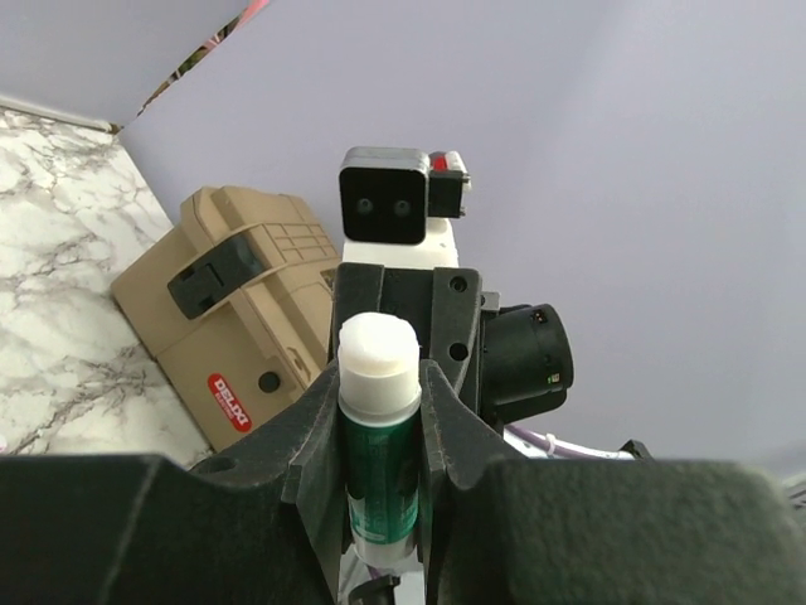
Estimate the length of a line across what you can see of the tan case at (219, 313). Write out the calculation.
Actual size: about 27.4 cm
Edges: (154, 357), (329, 241)
Size in the image = sqrt((329 - 154)^2 + (357 - 241)^2) = 210 px
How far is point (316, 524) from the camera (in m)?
0.09
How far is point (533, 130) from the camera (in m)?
0.71
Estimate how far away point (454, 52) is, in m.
0.71
